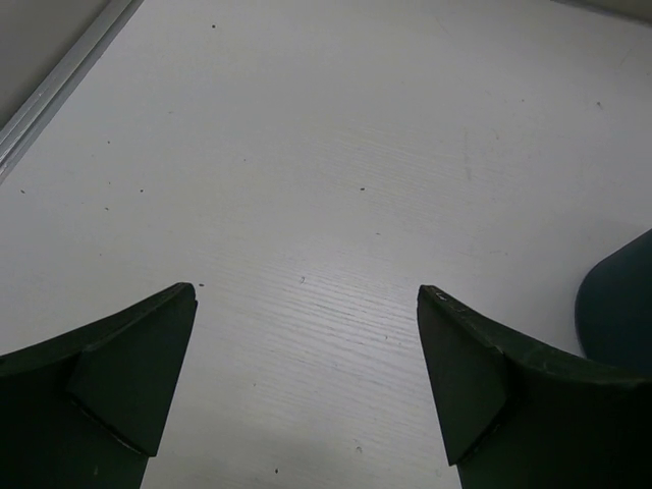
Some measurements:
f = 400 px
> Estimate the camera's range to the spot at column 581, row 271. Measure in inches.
13.2
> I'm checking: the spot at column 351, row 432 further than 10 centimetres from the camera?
yes
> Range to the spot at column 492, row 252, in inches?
13.2
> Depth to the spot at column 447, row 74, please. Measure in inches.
16.7
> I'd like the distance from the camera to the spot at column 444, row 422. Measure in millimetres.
117
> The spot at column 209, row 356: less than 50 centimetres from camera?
yes
